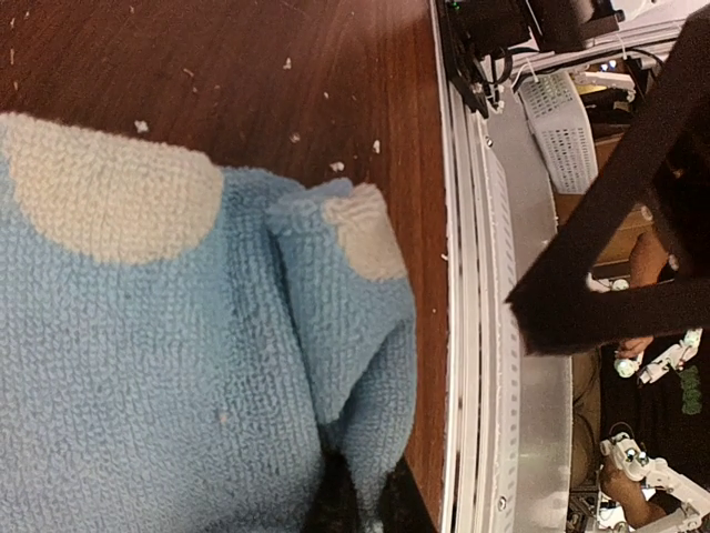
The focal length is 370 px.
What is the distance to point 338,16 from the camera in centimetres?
14.6

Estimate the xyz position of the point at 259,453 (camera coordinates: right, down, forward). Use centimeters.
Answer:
(-2.2, 3.6, 6.9)

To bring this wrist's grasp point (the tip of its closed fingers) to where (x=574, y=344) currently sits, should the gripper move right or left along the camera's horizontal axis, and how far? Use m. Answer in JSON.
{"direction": "right", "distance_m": 0.041}

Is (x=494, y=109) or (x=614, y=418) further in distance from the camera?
(x=614, y=418)

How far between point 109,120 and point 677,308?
121 millimetres

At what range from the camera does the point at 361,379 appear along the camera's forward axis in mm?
86

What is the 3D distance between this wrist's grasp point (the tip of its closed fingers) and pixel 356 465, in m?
0.019

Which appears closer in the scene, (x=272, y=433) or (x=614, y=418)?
(x=272, y=433)

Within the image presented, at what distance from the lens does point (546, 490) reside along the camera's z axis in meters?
0.343

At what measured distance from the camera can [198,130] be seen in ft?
0.272

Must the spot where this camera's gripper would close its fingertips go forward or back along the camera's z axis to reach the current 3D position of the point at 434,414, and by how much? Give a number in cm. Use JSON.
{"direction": "forward", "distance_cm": 6.4}

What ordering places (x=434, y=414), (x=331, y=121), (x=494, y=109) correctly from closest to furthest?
(x=331, y=121), (x=434, y=414), (x=494, y=109)

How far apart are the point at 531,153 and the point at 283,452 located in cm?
60.6

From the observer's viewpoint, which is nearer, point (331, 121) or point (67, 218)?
point (67, 218)

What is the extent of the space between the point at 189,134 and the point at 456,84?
0.808 feet

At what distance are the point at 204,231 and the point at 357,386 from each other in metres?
0.049

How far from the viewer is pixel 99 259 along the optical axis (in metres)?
0.047

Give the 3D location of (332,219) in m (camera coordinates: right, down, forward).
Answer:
(-0.006, -0.011, 0.070)

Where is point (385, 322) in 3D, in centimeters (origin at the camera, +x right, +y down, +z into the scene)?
(0.5, 1.0, 8.4)

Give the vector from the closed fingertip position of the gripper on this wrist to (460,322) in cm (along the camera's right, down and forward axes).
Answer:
(5.1, -2.9, 10.3)

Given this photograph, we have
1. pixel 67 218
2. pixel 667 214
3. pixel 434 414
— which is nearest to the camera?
pixel 67 218

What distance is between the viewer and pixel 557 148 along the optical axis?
616mm

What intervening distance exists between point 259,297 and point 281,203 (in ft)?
0.062

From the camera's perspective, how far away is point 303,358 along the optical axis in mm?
77

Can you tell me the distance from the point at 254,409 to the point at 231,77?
89 mm

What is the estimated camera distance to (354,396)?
0.084m

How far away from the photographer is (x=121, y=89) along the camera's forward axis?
66 millimetres
